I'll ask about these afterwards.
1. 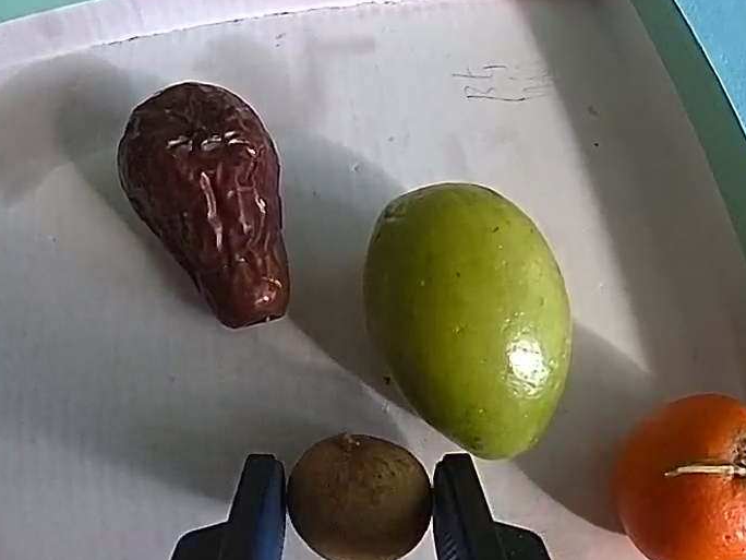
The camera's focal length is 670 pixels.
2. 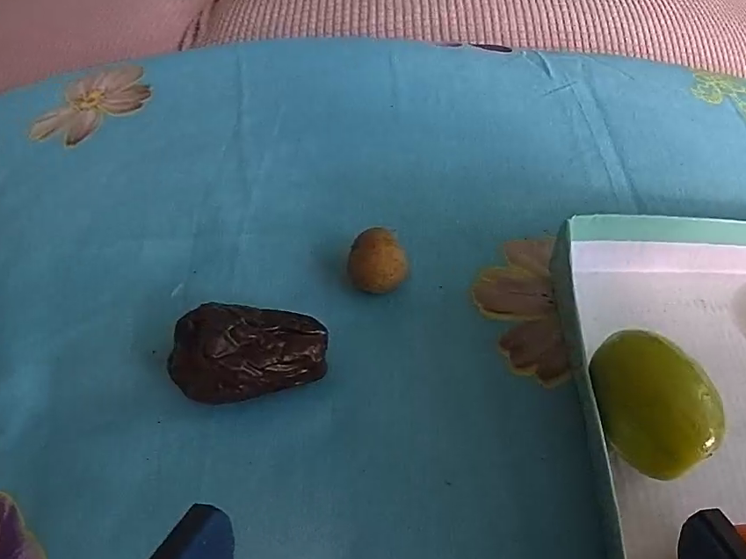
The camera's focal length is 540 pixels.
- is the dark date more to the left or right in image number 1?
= left
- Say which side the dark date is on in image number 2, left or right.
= left
